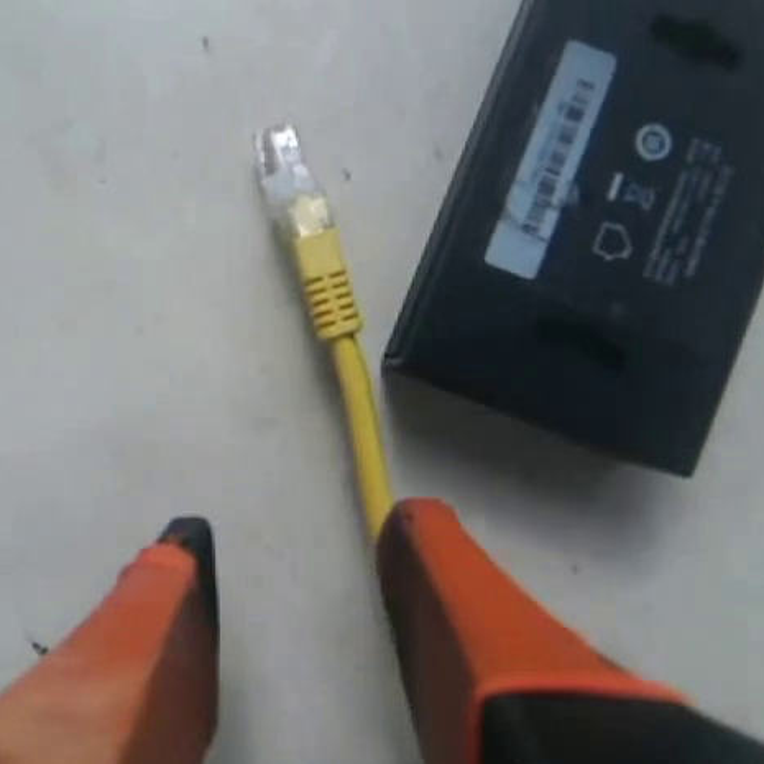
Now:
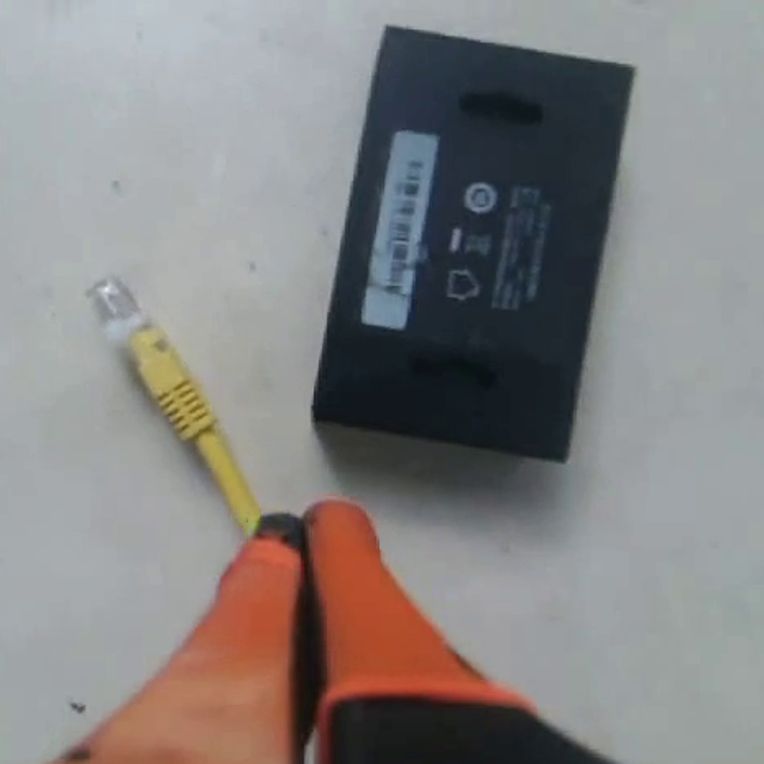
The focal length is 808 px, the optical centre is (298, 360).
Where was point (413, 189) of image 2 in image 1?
[577, 114]
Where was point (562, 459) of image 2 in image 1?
[687, 473]
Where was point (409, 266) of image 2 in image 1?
[555, 206]
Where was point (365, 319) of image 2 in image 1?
[489, 258]
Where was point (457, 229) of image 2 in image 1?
[619, 174]
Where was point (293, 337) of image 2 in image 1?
[376, 272]
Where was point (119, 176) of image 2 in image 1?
[207, 37]
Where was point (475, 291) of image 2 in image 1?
[626, 253]
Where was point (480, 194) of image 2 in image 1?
[654, 138]
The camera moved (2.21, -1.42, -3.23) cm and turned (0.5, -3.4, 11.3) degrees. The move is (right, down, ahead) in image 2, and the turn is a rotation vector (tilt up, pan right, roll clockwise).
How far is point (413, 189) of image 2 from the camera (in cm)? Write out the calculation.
Match in image 1: (577, 114)
Lens distortion: small
With the camera's turn undone = (577, 114) rotated by (-0.5, 3.4, -11.3) degrees = (576, 61)
Disparity in x = 576 - 413 = 163 px
Pixels from centre = 576 - 298 = 278 px
Depth = (focal length · move right - pixels from centre · move ahead) / disparity = (808 · 2.21 - 278 · (-3.23)) / 163 = (1785.68 - (-897.94)) / 163 = 2683.62 / 163 = 16.5 cm
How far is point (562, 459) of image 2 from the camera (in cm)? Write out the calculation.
Match in image 1: (687, 473)
Lens distortion: small
With the camera's turn undone = (687, 473) rotated by (-0.5, 3.4, -11.3) degrees = (764, 398)
Disparity in x = 764 - 562 = 202 px
Pixels from centre = 764 - 298 = 466 px
Depth = (focal length · move right - pixels from centre · move ahead) / disparity = (808 · 2.21 - 466 · (-3.23)) / 202 = (1785.68 - (-1505.18)) / 202 = 3290.86 / 202 = 16.3 cm
